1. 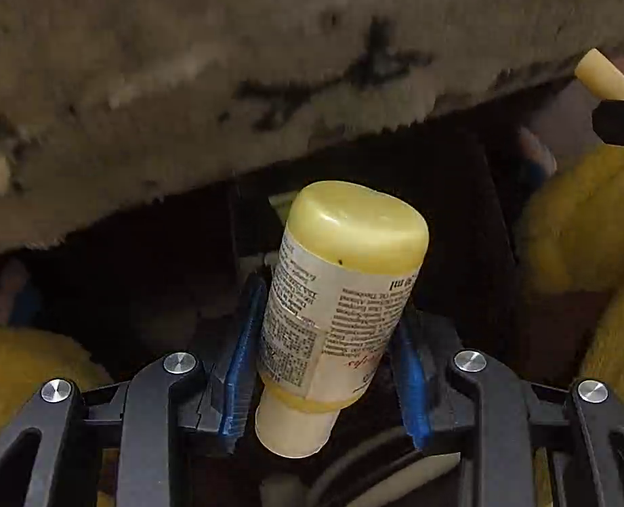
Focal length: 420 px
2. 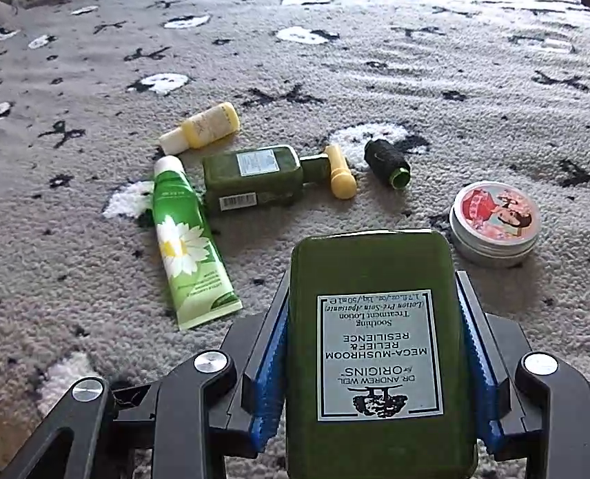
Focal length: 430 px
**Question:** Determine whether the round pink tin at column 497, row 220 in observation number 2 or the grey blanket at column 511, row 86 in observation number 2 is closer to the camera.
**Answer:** The round pink tin

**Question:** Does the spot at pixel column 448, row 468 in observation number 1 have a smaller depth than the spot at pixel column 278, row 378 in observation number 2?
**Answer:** Nope

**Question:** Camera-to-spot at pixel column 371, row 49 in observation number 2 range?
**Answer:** Roughly 0.539m

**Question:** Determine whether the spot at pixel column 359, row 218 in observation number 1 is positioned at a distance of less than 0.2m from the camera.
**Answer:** Yep

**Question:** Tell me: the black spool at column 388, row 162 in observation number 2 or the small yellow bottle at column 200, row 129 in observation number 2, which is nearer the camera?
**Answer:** The black spool

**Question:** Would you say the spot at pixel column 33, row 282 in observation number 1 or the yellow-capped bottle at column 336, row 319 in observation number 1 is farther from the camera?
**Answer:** The spot at pixel column 33, row 282 in observation number 1

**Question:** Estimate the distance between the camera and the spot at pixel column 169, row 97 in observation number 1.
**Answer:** Roughly 0.141m

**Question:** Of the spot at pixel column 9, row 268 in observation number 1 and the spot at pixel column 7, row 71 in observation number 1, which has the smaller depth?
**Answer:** The spot at pixel column 7, row 71 in observation number 1

